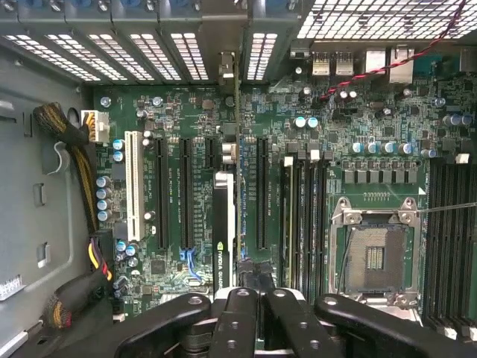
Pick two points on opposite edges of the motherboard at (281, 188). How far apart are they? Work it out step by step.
Real size ≈ 27.1 cm
Opposite edges: (98, 190), (429, 188)
Size in pixels = √((429 − 98)² + (190 − 188)²) = 331 px
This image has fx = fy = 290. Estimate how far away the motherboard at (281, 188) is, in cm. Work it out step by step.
Distance from the camera = focal length × real size ÷ size in pixels = 290 × 27.1 ÷ 331 = 23.7 cm
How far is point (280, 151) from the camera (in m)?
0.239
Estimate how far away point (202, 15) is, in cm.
12.7
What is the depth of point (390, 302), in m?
0.243
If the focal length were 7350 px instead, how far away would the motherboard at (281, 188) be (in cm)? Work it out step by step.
Distance from the camera = focal length × real size ÷ size in pixels = 7350 × 27.1 ÷ 331 = 601.8 cm
